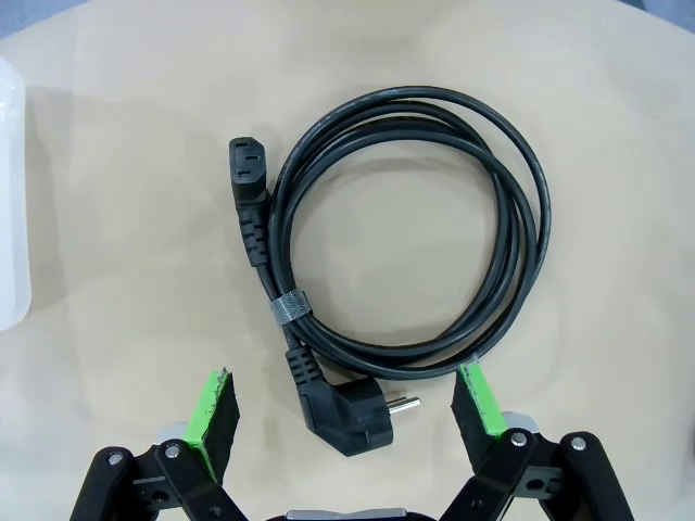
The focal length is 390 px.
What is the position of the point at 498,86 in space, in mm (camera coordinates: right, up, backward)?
(92, 110, -209)

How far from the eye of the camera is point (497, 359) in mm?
210

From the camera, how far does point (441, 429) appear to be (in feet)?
0.681

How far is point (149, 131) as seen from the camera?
0.635 ft

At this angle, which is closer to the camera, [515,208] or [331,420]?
[331,420]

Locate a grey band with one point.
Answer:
(290, 307)

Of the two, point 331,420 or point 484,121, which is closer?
point 331,420

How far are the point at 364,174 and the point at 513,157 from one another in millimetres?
89

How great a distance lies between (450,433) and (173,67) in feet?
0.875

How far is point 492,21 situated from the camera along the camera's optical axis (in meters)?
0.209

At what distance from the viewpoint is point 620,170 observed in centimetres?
21.7

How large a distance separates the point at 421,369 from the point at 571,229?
0.413 feet

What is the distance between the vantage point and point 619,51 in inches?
8.57

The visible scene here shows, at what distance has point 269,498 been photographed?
200 millimetres

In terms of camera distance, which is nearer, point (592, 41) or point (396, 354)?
point (396, 354)

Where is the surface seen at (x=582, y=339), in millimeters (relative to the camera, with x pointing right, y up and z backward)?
(149, -45, -215)

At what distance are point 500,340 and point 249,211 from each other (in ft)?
0.484

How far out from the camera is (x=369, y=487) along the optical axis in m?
0.205
